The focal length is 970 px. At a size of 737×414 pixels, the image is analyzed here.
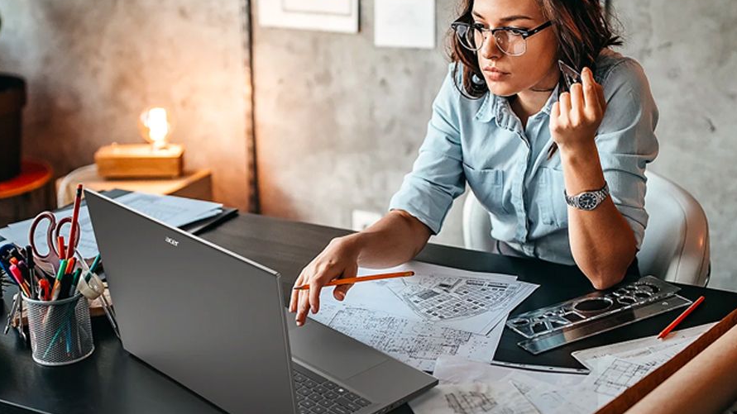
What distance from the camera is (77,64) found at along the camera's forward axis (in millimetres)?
3545

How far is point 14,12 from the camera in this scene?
3.55 meters

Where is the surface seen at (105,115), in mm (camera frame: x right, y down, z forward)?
(-959, -335, 3573)

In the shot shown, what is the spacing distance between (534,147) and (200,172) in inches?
69.4

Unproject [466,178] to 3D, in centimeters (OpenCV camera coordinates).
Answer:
(20, -6, 197)

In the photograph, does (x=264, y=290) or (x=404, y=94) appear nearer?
(x=264, y=290)

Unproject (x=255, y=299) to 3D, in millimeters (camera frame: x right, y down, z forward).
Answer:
(-128, 104, 1098)

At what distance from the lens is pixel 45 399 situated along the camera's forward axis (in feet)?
4.26

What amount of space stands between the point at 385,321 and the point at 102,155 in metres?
1.97

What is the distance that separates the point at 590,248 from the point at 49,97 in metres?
2.61

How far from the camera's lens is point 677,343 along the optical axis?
1386 millimetres

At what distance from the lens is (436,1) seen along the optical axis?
2930 millimetres

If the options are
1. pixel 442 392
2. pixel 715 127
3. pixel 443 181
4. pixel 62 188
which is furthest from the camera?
pixel 62 188

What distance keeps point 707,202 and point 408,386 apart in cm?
179

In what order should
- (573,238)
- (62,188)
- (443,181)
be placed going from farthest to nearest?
(62,188)
(443,181)
(573,238)

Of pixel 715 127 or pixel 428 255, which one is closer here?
pixel 428 255

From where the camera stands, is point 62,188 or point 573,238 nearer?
point 573,238

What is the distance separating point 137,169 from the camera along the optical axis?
3224 millimetres

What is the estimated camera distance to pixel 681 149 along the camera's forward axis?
276cm

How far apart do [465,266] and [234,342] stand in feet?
2.04

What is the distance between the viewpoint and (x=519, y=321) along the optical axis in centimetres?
147

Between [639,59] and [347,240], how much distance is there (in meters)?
1.48

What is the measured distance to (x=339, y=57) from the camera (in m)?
3.14
